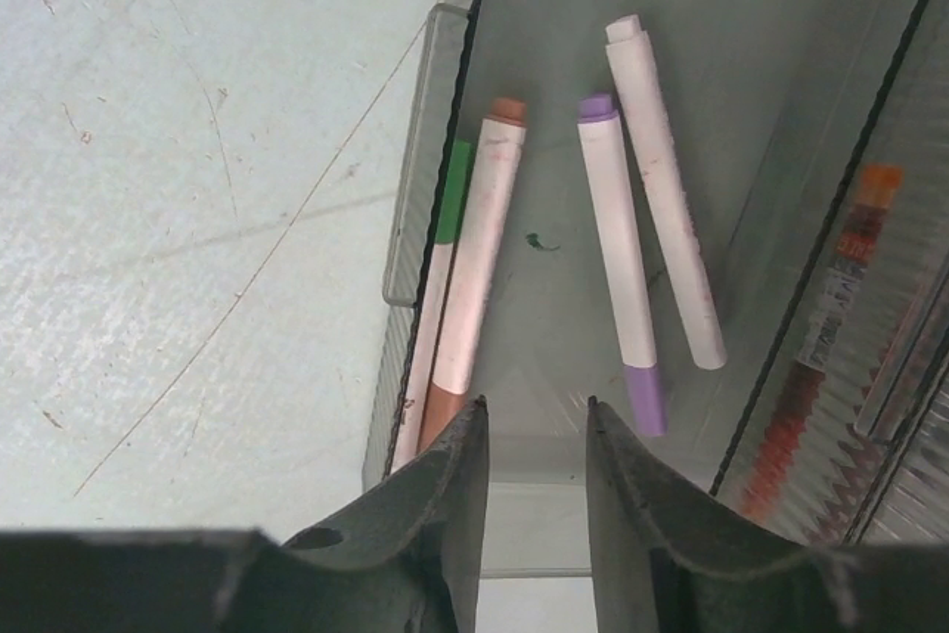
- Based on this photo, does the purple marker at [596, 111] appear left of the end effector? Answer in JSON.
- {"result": false}
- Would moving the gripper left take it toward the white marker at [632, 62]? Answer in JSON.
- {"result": false}
